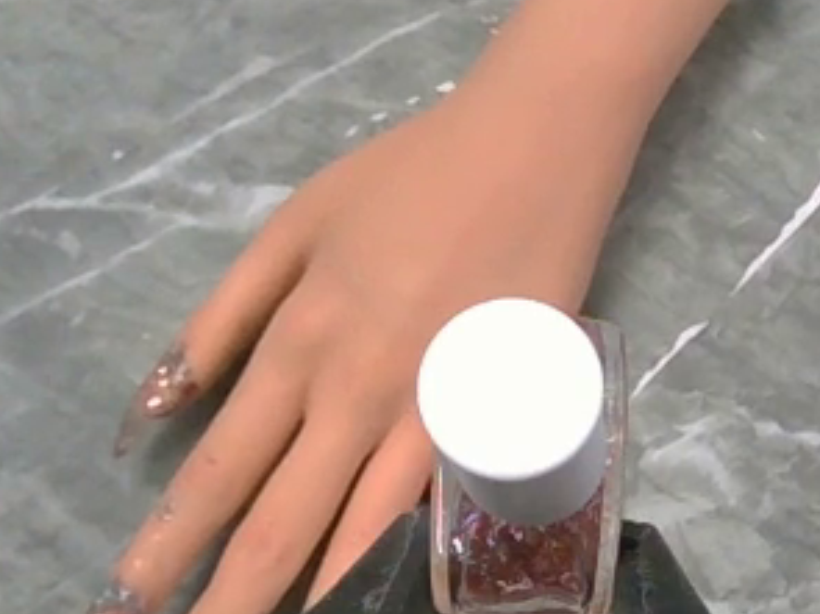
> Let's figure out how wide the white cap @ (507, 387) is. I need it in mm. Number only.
15
